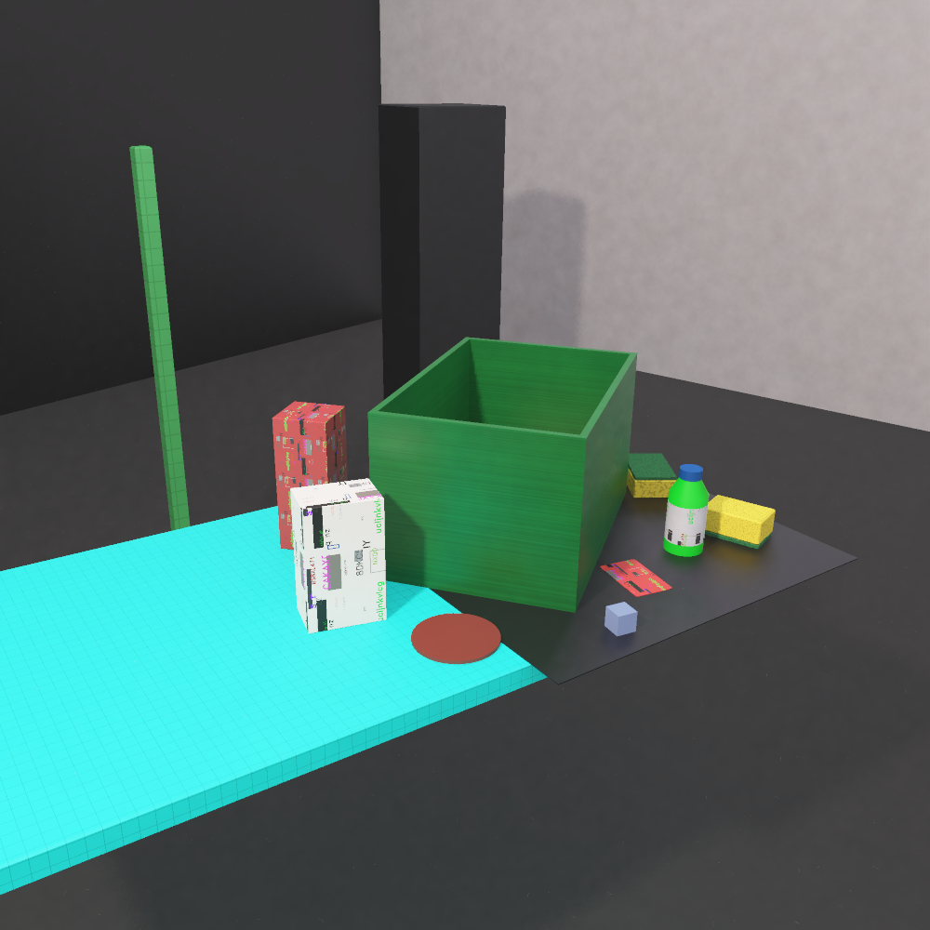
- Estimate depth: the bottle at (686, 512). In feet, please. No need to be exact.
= 4
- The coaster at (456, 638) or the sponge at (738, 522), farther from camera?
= sponge
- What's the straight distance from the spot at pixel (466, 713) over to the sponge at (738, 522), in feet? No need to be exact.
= 4
